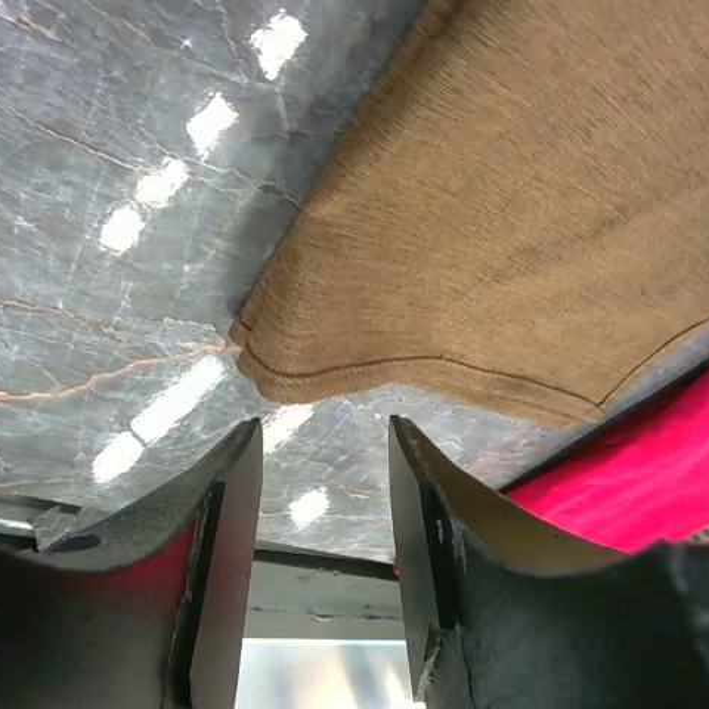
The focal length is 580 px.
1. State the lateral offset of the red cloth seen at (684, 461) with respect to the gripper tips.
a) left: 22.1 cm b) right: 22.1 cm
b
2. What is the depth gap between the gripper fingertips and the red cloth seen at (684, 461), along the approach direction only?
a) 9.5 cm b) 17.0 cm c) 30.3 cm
a
